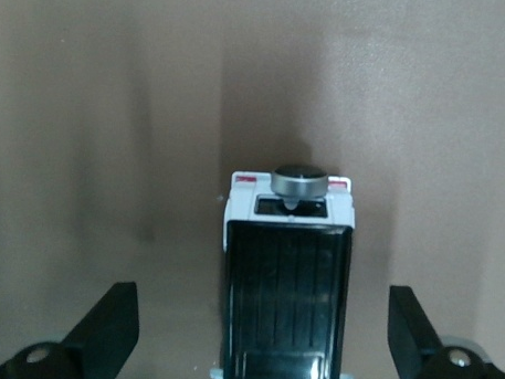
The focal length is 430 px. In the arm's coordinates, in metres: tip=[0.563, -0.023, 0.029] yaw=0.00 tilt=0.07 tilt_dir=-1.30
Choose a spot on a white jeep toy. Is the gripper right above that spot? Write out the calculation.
White jeep toy: pixel (286, 299)
Going straight down, the gripper lands at: (267, 296)
Error right in the picture: about 0.007 m
Error up in the picture: about 0.006 m
Picture right, in the arm's axes = (cos(yaw), sin(yaw)) = (cos(0.00), sin(0.00)) = (1.000, 0.000)
Picture up, in the arm's axes = (-sin(yaw), cos(yaw)) = (0.000, 1.000)
Move = error right * picture right + error up * picture up = 0.007 * (1.000, 0.000) + 0.006 * (0.000, 1.000) = (0.007, 0.006) m
Target = tip + move = (0.563, -0.023) + (0.007, 0.006) = (0.570, -0.017) m
Distance to move = sqrt(0.007^2 + 0.006^2) = 0.009 m
Lined up (within 0.02 m)? 0.009 < 0.02, so yes
